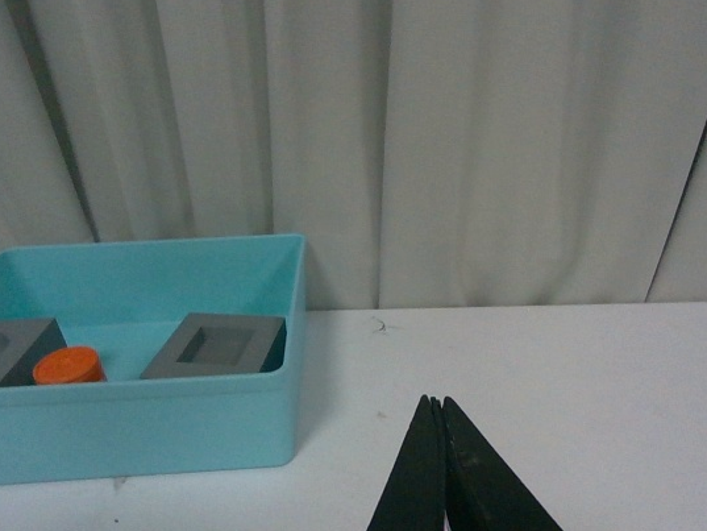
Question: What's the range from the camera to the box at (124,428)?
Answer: Close to 38.5 cm.

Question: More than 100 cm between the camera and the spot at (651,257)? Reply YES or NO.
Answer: NO

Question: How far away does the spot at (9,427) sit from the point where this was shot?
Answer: Maybe 37.8 cm.

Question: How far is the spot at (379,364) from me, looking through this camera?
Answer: Somewhere near 53.0 cm.

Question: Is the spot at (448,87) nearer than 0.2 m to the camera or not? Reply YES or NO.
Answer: NO

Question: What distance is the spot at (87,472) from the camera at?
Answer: 40.9 cm or so.

